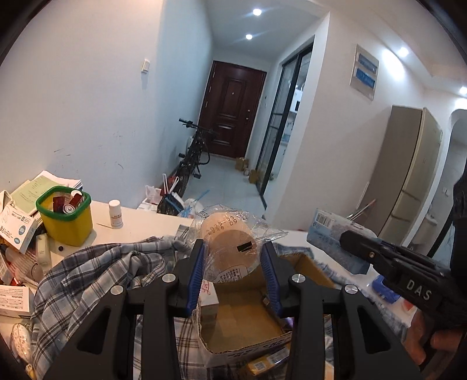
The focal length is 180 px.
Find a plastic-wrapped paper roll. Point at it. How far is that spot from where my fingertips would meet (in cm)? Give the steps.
Where the fingertips would meet: at (233, 244), depth ≈ 13.1 cm
Plastic-wrapped paper roll: at (232, 248), depth ≈ 11.9 cm
Ahead = object depth − fingertip depth = 11.9 − 13.1 = -1.2 cm
Right of the fingertips ≈ 0.0 cm
Down from the fingertips ≈ 0.0 cm
Distance = √(ahead² + right² + down²) = √((-1.2)² + 0.0² + 0.0²) = 1.2 cm
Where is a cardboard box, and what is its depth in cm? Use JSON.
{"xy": [244, 331], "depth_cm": 22.4}
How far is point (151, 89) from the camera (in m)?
1.088
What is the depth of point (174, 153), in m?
2.388
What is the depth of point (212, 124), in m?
3.774
